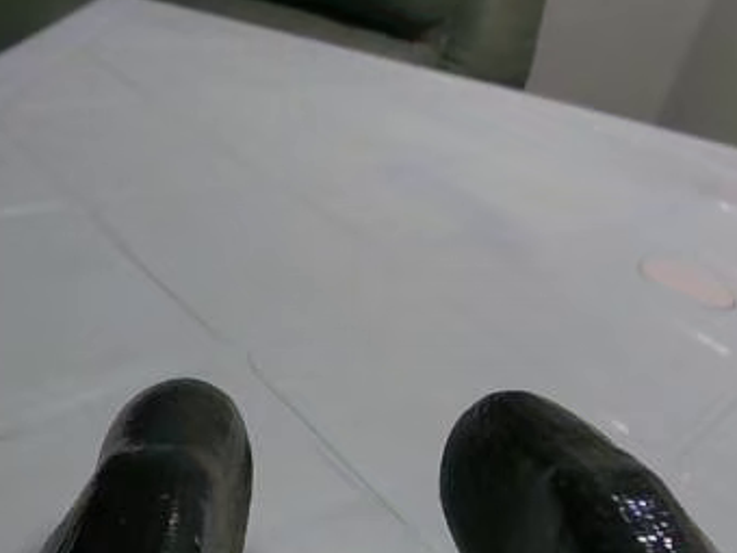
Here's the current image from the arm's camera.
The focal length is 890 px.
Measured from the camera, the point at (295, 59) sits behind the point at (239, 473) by 62.6 cm.
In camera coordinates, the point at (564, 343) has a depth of 35.9 cm.
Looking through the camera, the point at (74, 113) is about 45.8 cm away.
